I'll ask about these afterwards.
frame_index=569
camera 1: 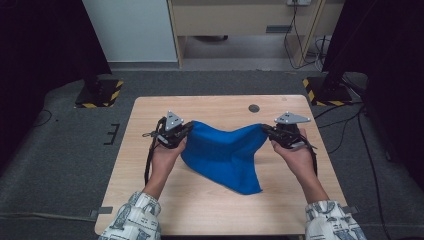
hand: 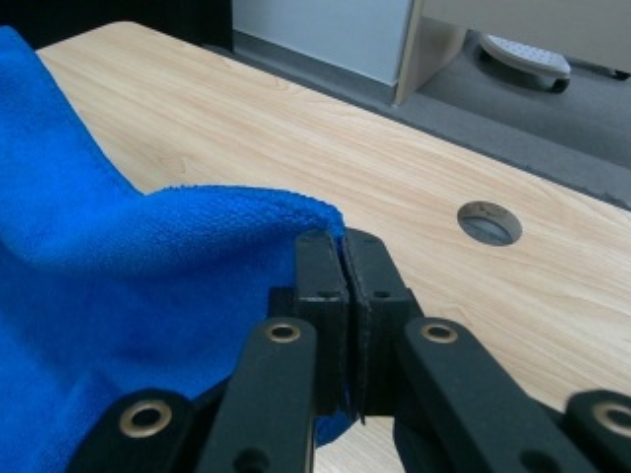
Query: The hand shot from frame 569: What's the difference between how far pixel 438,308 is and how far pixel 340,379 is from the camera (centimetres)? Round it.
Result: around 20 centimetres
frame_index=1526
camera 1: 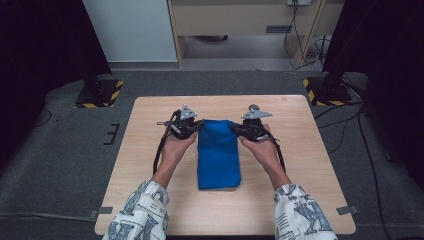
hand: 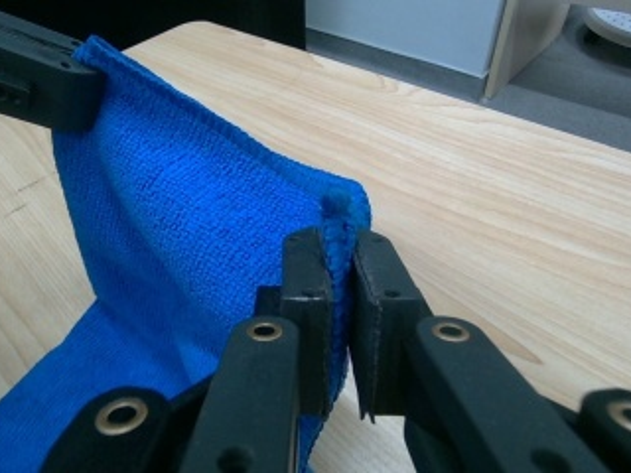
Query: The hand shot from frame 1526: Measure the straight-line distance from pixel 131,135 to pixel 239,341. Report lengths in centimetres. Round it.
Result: around 10 centimetres
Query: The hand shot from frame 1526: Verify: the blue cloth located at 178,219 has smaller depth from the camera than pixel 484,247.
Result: yep
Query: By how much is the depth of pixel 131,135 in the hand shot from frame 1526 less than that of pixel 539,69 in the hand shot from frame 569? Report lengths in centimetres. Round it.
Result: 150 centimetres
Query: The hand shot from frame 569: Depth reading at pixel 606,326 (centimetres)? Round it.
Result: around 28 centimetres
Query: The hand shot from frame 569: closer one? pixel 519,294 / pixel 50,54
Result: pixel 519,294
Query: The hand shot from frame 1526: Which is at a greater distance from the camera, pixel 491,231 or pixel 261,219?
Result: pixel 491,231
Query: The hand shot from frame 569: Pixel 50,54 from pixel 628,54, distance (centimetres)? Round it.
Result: around 132 centimetres
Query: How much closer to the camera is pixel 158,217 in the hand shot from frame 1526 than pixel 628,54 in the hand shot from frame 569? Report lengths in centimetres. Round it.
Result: 100 centimetres
